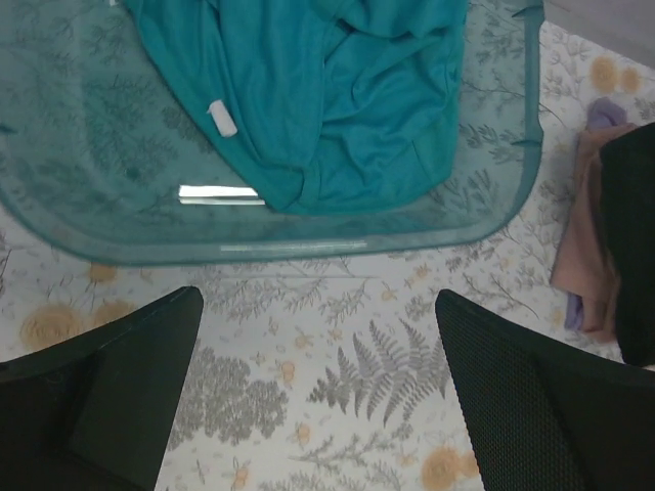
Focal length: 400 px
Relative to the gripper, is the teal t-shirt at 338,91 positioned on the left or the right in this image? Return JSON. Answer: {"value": "right"}
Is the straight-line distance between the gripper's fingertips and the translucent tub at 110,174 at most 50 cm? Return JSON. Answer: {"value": true}
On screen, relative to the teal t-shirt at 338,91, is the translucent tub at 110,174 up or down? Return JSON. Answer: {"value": "down"}
